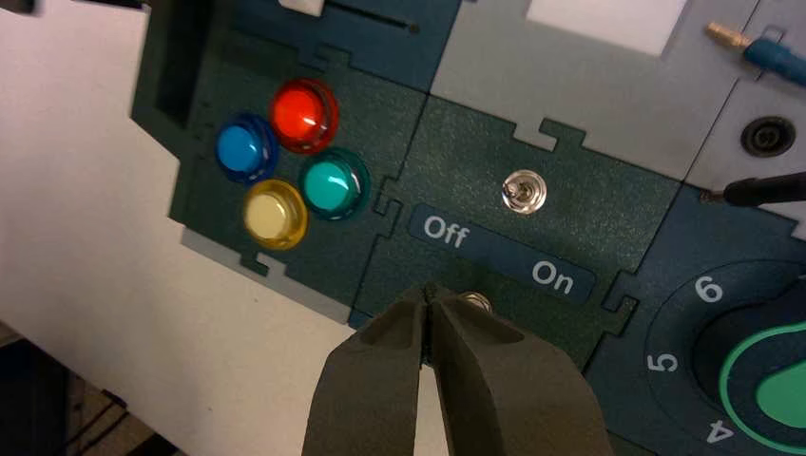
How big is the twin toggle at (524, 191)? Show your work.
Actual size ≈ 1.7 cm
Edge pixels: (524, 169), (524, 214)
Size in pixels = 214 - 169 = 45 px
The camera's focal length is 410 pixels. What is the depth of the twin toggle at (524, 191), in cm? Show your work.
Depth = focal length × actual size / size in pixels = 410 × 1.7 / 45 = 15.5 cm
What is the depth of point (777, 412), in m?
0.125
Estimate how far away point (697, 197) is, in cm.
14.2
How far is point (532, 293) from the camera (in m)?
0.162
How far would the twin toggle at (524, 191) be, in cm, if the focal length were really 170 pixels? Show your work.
Depth = focal length × actual size / size in pixels = 170 × 1.7 / 45 = 6.4 cm
